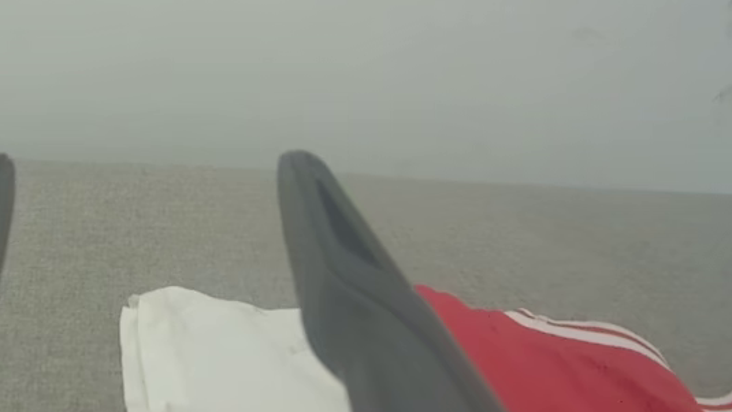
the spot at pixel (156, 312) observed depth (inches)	11.8
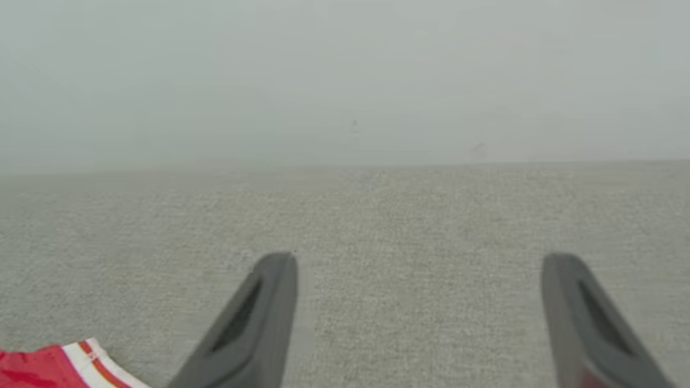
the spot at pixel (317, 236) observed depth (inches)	15.0
